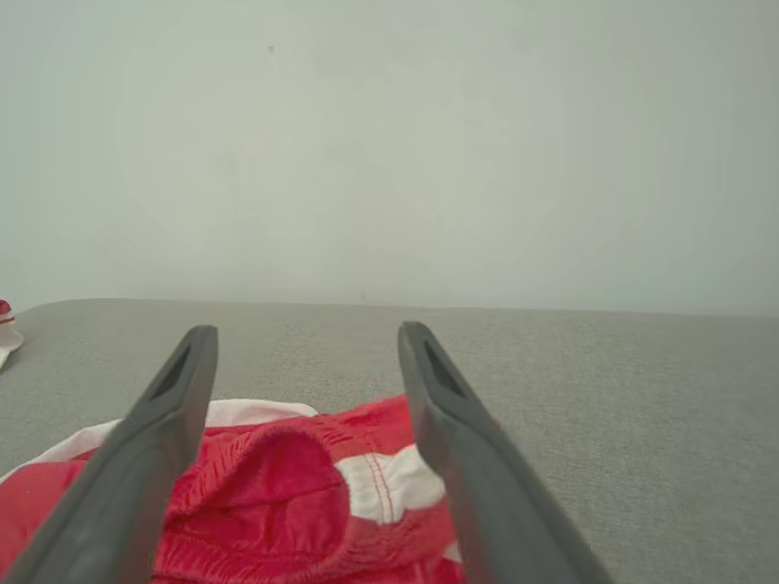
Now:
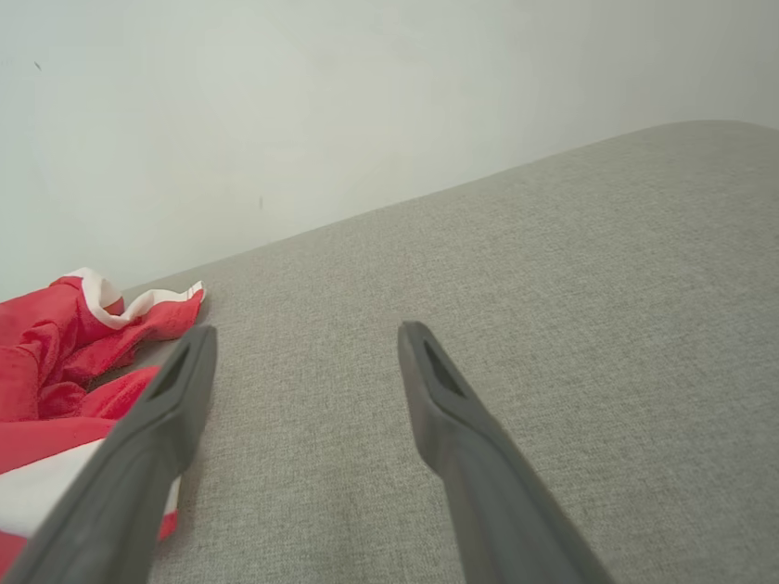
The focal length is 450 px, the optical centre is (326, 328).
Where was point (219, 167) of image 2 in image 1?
[426, 199]
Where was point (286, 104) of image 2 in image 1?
[531, 151]
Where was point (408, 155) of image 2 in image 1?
[660, 246]
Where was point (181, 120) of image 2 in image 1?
[404, 139]
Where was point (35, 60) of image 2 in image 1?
[275, 43]
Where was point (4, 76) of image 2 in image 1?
[239, 52]
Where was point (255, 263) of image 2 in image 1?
[458, 346]
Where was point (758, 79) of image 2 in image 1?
out of view
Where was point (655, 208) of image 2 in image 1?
out of view
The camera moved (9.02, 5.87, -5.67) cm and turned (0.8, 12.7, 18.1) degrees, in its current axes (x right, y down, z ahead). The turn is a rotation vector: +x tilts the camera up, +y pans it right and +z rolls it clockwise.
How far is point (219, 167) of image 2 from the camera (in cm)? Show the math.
Same point in image 1: (426, 199)
Lens distortion: small
Corrected for the turn = (426, 199) rotated by (-0.8, -12.7, -18.1) degrees = (283, 199)
Disparity in x = 283 - 219 = 64 px
Pixels from centre = 283 - 326 = -43 px
Depth = (focal length · move right - pixels from centre · move ahead) / disparity = (450 · 9.02 - (-43) · (-5.67)) / 64 = (4059 - 243.81) / 64 = 3815.19 / 64 = 59.6 cm
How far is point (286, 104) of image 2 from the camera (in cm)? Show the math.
Same point in image 1: (531, 151)
Lens distortion: small
Corrected for the turn = (531, 151) rotated by (-0.8, -12.7, -18.1) degrees = (362, 132)
Disparity in x = 362 - 286 = 76 px
Pixels from centre = 362 - 326 = 36 px
Depth = (focal length · move right - pixels from centre · move ahead) / disparity = (450 · 9.02 - 36 · (-5.67)) / 76 = (4059 - (-204.12)) / 76 = 4263.12 / 76 = 56.1 cm
